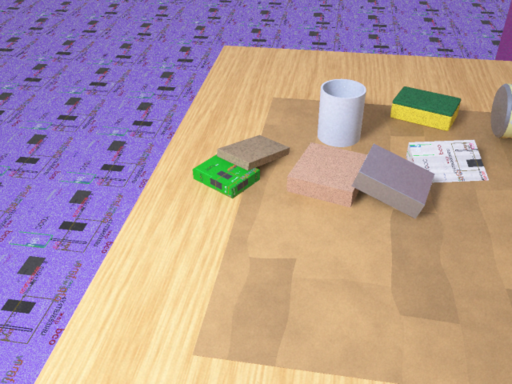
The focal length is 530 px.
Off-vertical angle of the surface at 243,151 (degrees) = 78
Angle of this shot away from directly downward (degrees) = 53
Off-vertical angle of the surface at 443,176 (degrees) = 69
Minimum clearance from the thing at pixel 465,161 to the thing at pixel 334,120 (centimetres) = 8.0
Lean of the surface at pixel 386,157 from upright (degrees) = 73
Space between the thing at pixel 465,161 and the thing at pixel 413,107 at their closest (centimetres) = 7.0
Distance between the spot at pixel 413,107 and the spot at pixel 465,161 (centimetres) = 14.6
